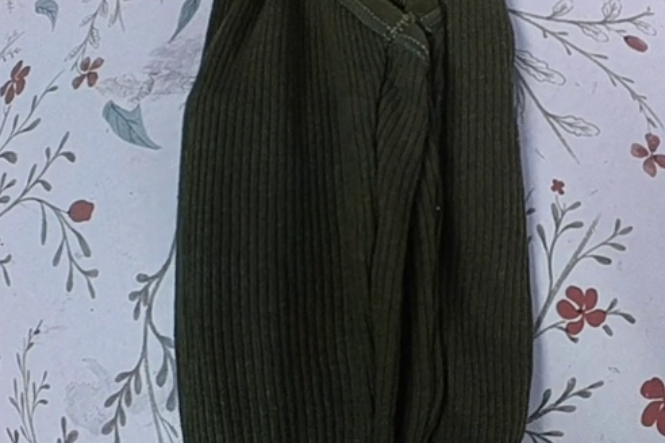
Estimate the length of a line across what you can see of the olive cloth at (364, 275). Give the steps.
Real size ≈ 8.4 cm
Opposite edges: (177, 275), (526, 275)
Size in the image = 526 - 177 = 349 px
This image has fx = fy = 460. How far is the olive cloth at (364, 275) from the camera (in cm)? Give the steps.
Distance from the camera = focal length · real size / size in the image = 460 · 8.4 / 349 = 11.1 cm
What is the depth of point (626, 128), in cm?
11.3
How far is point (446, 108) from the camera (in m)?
0.109
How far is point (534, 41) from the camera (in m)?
0.119
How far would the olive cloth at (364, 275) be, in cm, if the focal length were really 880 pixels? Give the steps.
Distance from the camera = focal length · real size / size in the image = 880 · 8.4 / 349 = 21.2 cm
